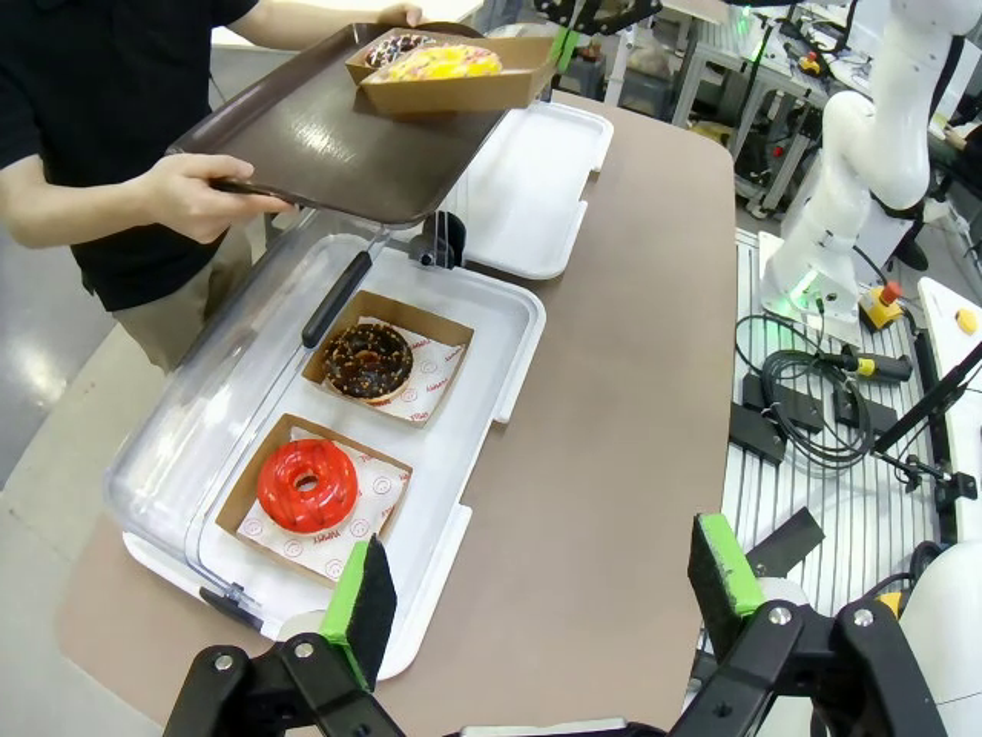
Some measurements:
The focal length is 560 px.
If y coordinates were measured upward from the bottom edge of the photo, which of the dark sprinkled donut at (370, 360) or the red donut at (309, 482) would have the smaller y?
the red donut
If only the left half of the picture were kept, would the red donut at (309, 482) be cropped out?
no
Which half, bottom or top, does the red donut at (309, 482) occupy after the frame is given a three-quarter turn clockwise?
bottom
In a NumPy image array indexed as img[row, col] with row 0 at the top, is the row index of the dark sprinkled donut at (370, 360) smaller than that of the red donut at (309, 482)?
yes
